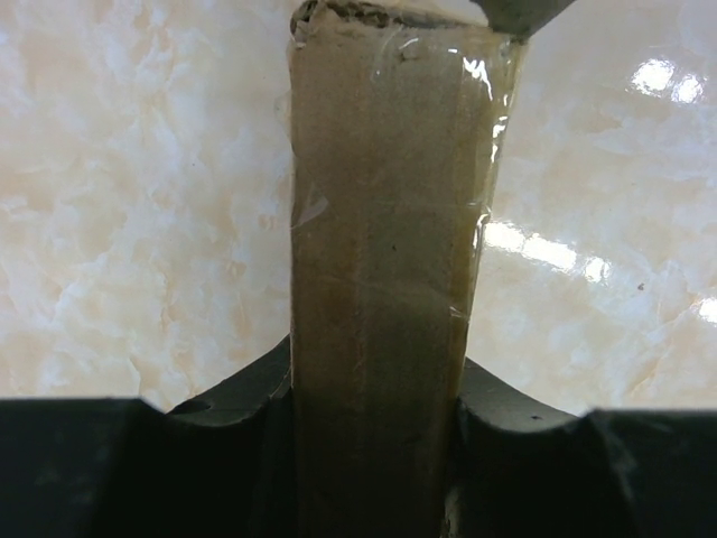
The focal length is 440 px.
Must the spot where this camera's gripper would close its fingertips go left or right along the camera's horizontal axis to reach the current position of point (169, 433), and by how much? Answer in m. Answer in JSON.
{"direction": "left", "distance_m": 0.016}

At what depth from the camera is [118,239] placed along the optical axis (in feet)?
0.716

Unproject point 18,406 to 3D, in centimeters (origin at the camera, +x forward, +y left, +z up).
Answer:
(3.5, 2.8, -1.1)

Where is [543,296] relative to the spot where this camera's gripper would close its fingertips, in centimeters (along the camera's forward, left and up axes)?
(5.8, -8.4, 0.6)

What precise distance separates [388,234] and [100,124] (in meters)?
0.193

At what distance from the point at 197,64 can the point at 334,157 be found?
158mm

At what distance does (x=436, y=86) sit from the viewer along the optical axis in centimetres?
6.7

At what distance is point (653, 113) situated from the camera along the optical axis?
18.2 centimetres

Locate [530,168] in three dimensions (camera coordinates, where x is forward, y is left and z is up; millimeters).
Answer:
(192, -73, 45)

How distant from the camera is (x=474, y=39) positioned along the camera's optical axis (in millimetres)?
65

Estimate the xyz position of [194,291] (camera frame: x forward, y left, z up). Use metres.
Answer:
(0.222, 0.087, -0.011)

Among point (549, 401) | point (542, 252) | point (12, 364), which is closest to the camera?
point (542, 252)

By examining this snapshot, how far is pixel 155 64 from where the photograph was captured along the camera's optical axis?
0.194m

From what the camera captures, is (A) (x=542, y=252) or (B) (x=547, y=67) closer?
(B) (x=547, y=67)

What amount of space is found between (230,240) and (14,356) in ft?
0.488

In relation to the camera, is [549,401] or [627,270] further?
[549,401]

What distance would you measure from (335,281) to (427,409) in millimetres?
26

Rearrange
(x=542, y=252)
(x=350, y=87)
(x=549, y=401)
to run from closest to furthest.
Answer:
1. (x=350, y=87)
2. (x=542, y=252)
3. (x=549, y=401)

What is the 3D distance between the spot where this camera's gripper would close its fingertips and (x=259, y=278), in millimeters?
88

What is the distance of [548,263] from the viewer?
203mm

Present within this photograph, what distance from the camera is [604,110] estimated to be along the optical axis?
183 millimetres

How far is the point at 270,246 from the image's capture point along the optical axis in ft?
0.697

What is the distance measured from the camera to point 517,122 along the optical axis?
0.615ft

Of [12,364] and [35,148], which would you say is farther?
[12,364]

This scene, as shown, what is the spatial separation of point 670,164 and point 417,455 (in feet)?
0.615

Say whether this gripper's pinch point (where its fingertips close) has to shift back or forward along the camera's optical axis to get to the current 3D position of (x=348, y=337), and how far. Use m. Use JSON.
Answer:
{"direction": "back", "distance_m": 0.071}

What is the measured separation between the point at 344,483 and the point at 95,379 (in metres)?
0.215
